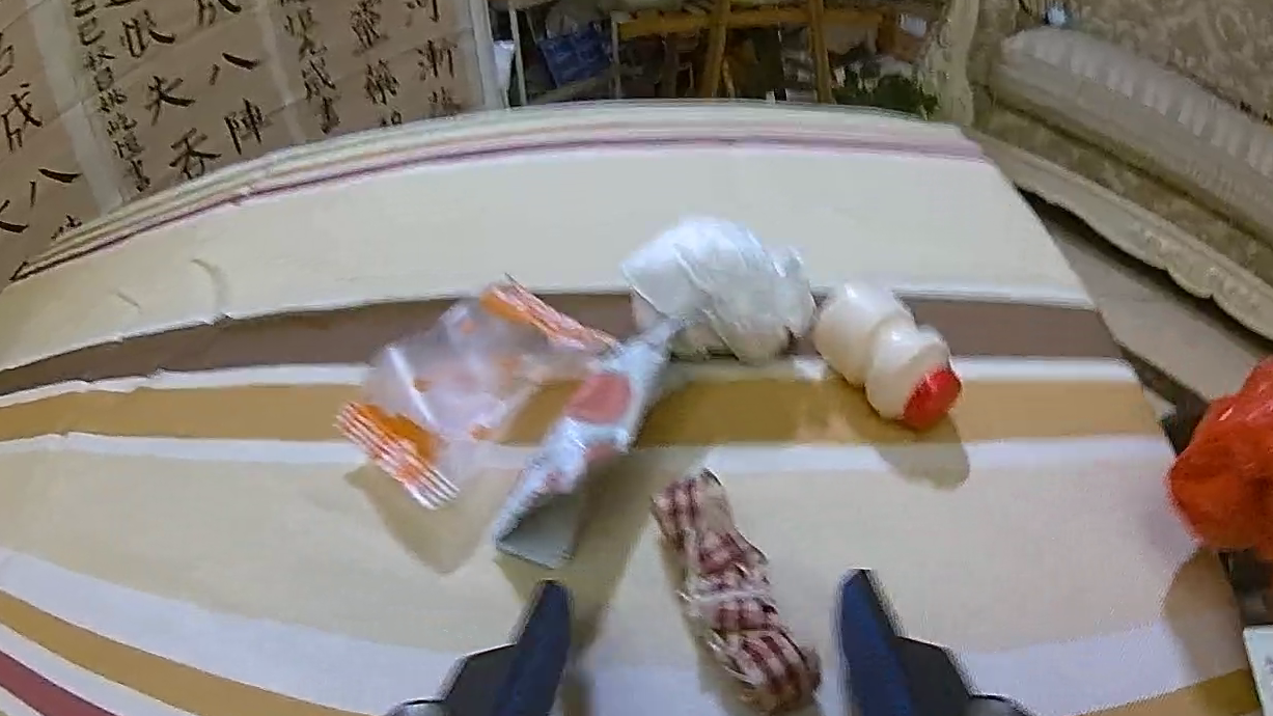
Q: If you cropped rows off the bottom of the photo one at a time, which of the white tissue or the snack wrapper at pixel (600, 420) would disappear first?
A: the snack wrapper
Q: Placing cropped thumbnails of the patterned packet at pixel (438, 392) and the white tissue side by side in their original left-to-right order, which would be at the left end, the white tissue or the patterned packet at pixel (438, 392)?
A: the patterned packet
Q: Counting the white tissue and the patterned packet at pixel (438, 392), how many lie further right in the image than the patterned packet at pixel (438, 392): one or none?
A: one
